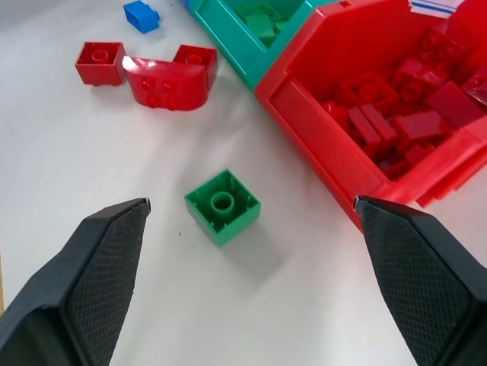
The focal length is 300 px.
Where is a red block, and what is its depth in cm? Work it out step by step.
Location: (99, 64)
Edges: (99, 85), (101, 42)
Size in pixels = sqrt((101 - 99)**2 + (85 - 42)**2) = 43 px
Actual size ~ 3.4 cm
Depth = focal length * actual size / size in pixels = 300 * 3.4 / 43 = 23.7 cm
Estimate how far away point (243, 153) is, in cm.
22.3
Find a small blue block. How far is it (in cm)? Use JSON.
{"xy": [139, 14], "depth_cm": 28.9}
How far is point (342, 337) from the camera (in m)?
0.161
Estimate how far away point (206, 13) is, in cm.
26.6
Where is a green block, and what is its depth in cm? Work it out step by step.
Location: (222, 206)
Edges: (206, 183), (242, 230)
Size in pixels = sqrt((242 - 206)**2 + (230 - 183)**2) = 59 px
Actual size ~ 3.7 cm
Depth = focal length * actual size / size in pixels = 300 * 3.7 / 59 = 18.8 cm
